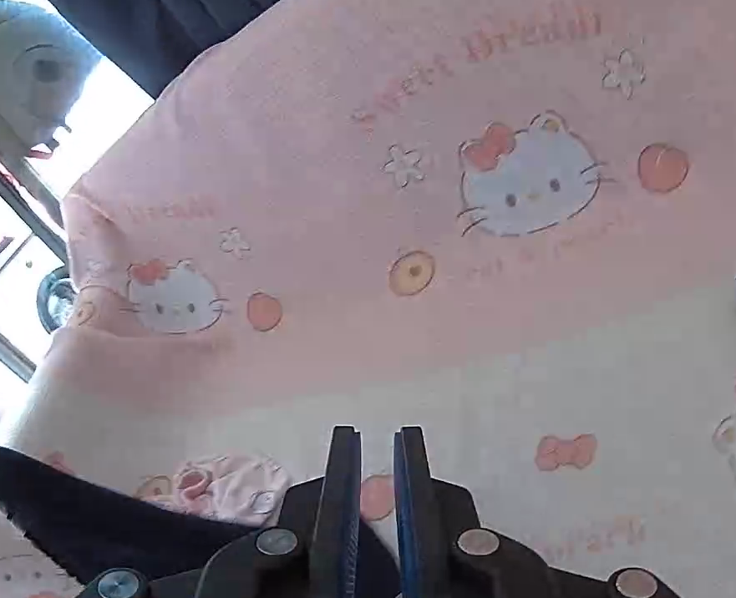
Q: I want the one farther from the camera, point (97, 93) or point (188, 10).
A: My answer is point (97, 93).
Q: Depth to point (27, 193), please.
A: 905 mm from the camera.
Q: Point (44, 78) — depth?
A: It's 855 mm away.
Q: Point (64, 79) — depth?
A: Maybe 873 mm.
